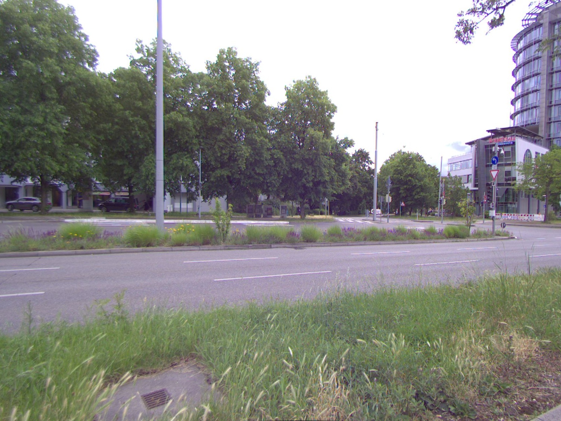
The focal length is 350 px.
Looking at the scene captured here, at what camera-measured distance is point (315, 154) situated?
3402cm

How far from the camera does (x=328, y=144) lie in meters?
31.6

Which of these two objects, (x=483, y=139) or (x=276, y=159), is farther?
(x=483, y=139)

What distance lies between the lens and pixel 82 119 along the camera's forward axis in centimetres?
2856

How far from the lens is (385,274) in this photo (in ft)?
26.4

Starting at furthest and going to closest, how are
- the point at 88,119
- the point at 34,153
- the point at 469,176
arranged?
the point at 469,176, the point at 88,119, the point at 34,153

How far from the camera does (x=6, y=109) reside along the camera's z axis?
78.8 ft

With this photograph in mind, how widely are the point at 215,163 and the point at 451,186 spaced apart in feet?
130

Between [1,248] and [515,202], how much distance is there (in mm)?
75322

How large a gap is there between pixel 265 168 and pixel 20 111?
18530mm

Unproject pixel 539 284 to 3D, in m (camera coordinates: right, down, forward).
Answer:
(4.11, 1.13, 5.20)

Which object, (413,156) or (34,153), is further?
(413,156)

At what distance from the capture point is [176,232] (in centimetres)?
1367

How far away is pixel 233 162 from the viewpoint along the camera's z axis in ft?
106

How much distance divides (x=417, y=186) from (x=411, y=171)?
294 cm

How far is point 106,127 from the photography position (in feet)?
93.1

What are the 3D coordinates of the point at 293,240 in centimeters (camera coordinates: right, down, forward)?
(62, 128, 1555)

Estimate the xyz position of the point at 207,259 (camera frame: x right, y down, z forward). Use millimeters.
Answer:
(-2122, 1385, 10336)

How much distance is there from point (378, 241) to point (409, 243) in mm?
1537

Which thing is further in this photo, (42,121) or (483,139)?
(483,139)

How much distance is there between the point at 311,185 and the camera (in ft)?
117

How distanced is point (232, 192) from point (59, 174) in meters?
14.0

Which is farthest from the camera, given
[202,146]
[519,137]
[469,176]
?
[469,176]
